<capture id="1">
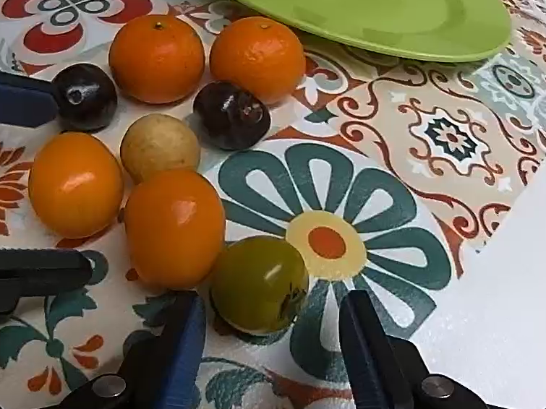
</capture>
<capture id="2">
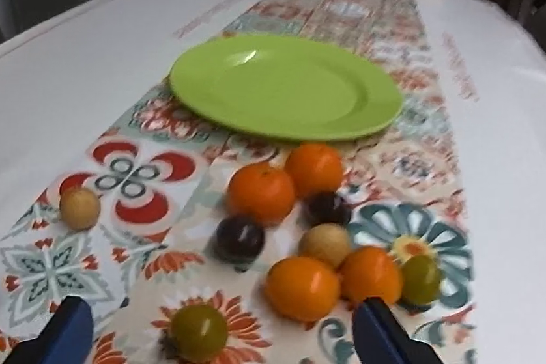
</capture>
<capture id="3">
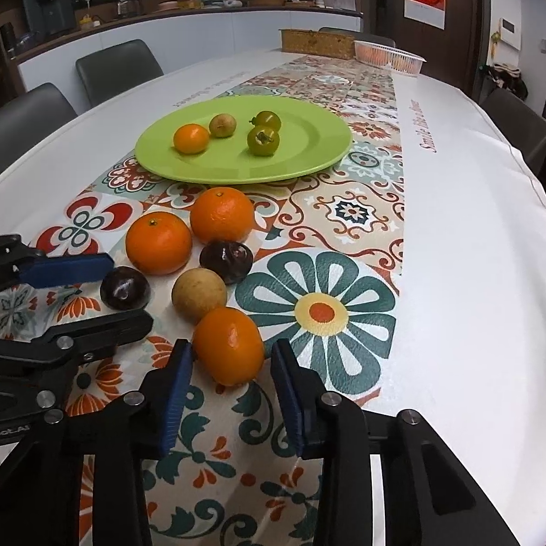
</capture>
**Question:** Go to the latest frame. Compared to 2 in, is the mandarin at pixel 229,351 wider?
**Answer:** no

